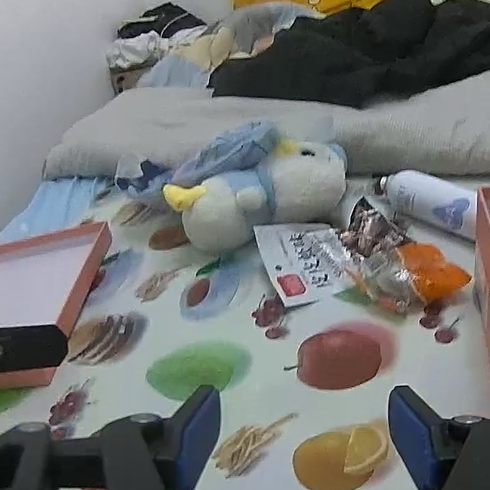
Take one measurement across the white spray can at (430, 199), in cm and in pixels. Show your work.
Actual span ≈ 6.0 cm
Edges: (424, 223), (437, 178)
Apparent span = √((437 − 424)² + (223 − 178)²) = 47 px
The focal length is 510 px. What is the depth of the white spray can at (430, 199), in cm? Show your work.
Distance = focal length × actual span ÷ apparent span = 510 × 6.0 ÷ 47 = 65.1 cm
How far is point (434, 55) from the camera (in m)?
0.888
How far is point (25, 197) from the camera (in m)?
1.468
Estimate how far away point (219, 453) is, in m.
0.402
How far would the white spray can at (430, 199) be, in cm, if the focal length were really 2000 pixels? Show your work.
Distance = focal length × actual span ÷ apparent span = 2000 × 6.0 ÷ 47 = 255.3 cm
